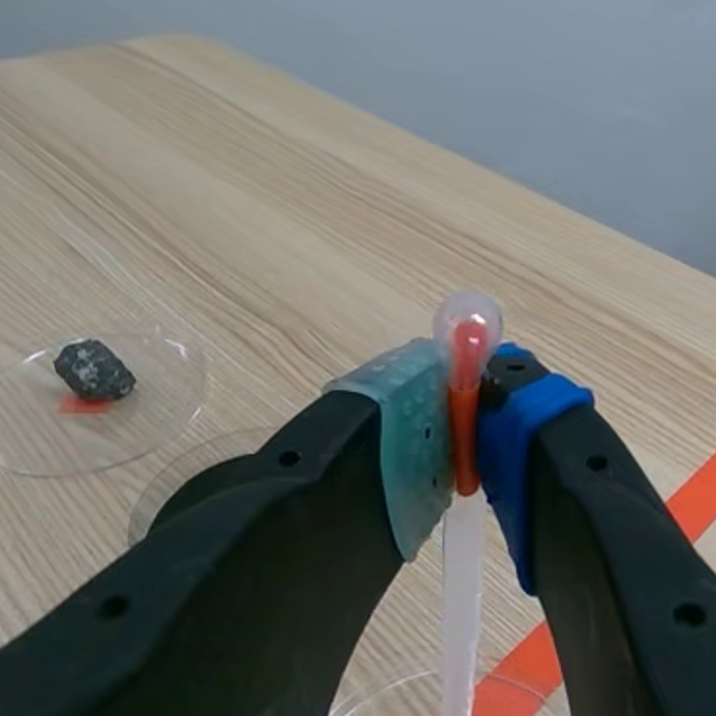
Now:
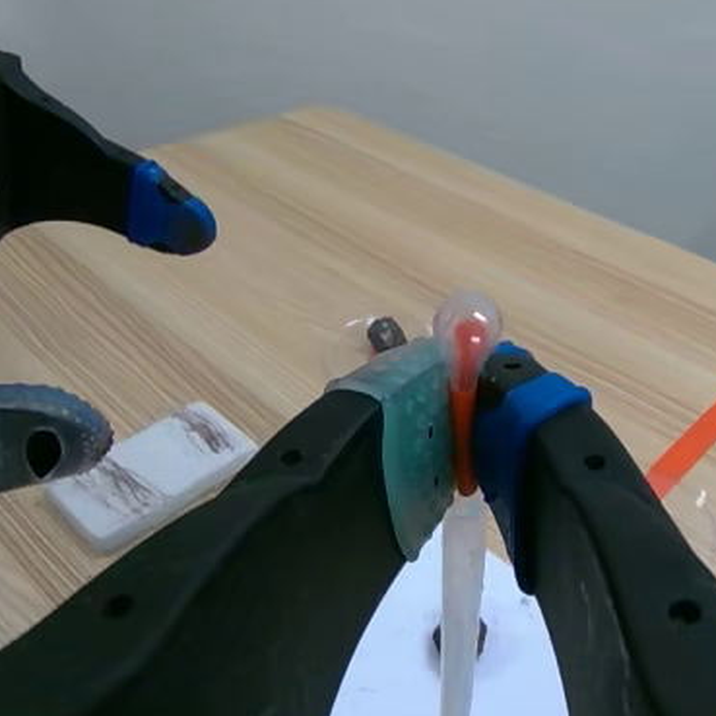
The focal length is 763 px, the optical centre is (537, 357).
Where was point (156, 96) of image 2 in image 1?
[37, 34]
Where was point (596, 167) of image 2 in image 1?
[567, 139]
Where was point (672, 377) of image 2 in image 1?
hidden
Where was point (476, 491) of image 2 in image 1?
on the gripper
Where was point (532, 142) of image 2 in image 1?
[488, 105]
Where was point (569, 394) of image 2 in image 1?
on the gripper
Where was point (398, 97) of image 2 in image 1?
[324, 44]
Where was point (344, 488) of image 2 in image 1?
on the gripper
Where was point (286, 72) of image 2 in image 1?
[187, 8]
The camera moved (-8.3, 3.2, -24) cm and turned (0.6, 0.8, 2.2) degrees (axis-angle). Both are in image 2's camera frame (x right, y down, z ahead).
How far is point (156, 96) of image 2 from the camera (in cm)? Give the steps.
Match in image 1: (37, 34)
Lens distortion: too large to triangulate
Depth by eye ≈ 129.8 cm
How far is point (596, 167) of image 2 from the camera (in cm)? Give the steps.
Match in image 1: (567, 139)
Lens distortion: small
With the camera's turn undone = (567, 139) rotated by (-0.6, -0.8, -2.2) degrees = (548, 147)
Disparity in x = 548 − 596 = -48 px
Pixels from centre = 548 − 537 = 11 px
Depth = (focal length × move right − pixels from centre × move ahead) / disparity = (763 × (-8.3) − 11 × (-24)) / (-48) = (-6332.9 − (-264)) / (-48) = -6068.9 / (-48) = 126.4 cm
